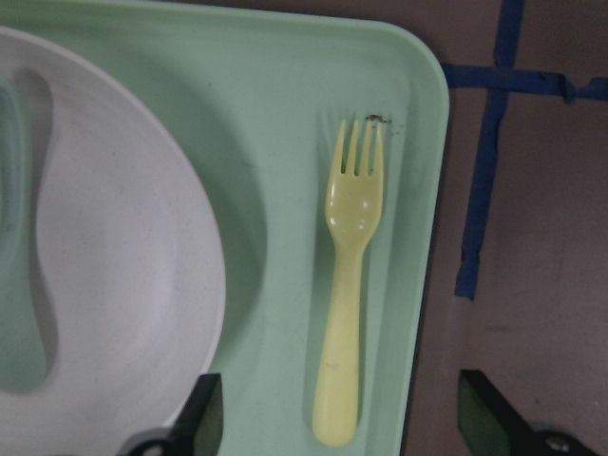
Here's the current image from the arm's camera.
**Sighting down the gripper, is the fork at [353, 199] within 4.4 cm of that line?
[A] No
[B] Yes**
[A]

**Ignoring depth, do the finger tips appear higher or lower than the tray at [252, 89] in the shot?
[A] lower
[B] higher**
[A]

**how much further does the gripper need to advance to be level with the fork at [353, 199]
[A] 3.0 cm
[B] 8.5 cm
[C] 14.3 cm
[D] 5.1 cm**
[B]

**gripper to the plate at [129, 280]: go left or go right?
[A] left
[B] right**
[A]

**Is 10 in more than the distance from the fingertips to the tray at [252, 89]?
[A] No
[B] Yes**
[B]

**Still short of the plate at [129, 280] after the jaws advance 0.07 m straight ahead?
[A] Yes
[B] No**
[A]

